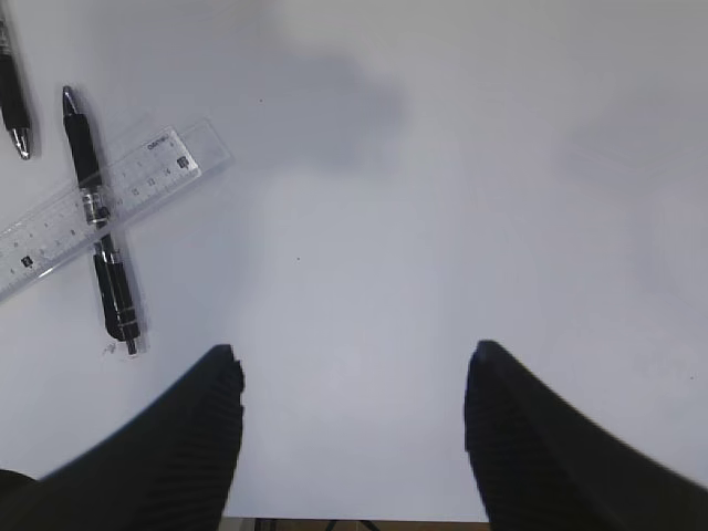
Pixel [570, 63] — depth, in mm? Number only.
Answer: 317
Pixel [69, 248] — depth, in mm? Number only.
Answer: 292
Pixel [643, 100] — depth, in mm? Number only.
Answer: 323
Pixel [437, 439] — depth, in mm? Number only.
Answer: 332
